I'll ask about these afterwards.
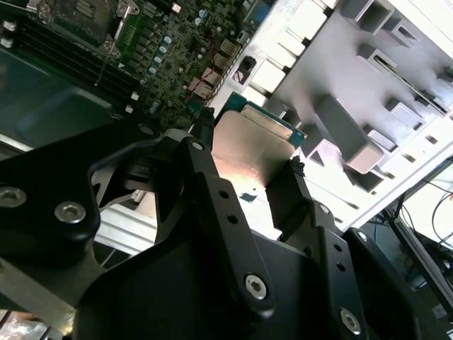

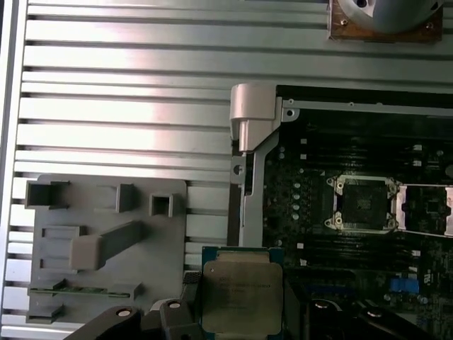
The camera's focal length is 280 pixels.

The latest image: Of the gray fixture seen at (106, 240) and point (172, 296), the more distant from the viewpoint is point (172, 296).
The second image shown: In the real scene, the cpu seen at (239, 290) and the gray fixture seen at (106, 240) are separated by 7.1 inches, point to point.
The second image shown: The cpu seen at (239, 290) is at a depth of 5.9 inches.
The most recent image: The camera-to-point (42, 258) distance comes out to 15.4 inches.
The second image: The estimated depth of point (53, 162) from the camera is 16.3 inches.
